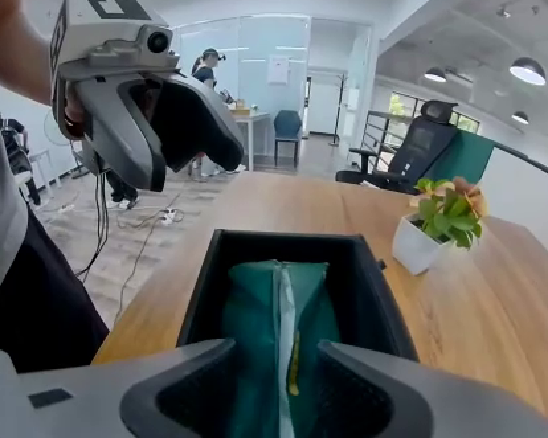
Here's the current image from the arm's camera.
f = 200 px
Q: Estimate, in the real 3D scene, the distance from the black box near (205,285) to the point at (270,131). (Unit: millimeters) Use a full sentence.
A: The estimated distance from the point at (270,131) to the black box near (205,285) is 3576 millimeters.
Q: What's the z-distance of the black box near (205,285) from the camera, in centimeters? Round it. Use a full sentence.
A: In camera coordinates, the black box near (205,285) has a depth of 12 centimeters.
